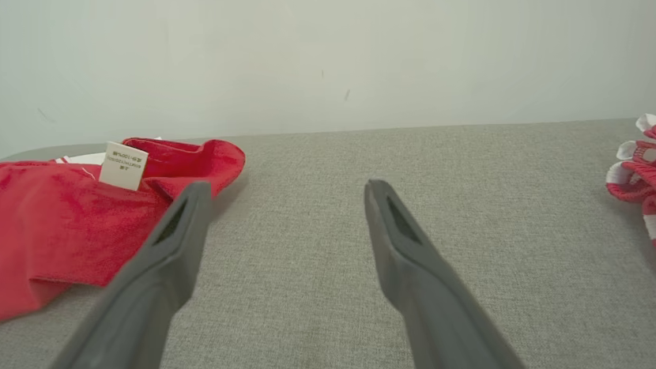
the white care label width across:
2.7 cm
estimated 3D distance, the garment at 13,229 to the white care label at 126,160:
10.5 cm
